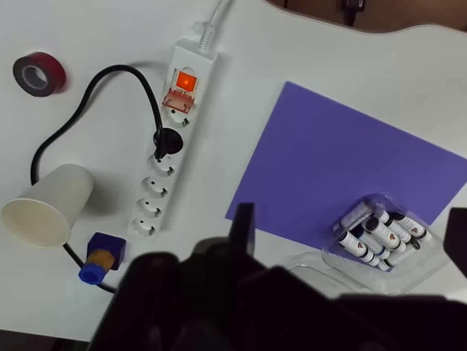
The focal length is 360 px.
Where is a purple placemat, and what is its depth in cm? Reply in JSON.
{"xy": [332, 156], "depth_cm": 53.7}
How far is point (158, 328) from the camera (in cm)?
8.3
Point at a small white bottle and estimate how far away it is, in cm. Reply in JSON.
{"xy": [384, 234], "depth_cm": 55.8}
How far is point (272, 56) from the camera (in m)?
0.458
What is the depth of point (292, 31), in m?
0.442
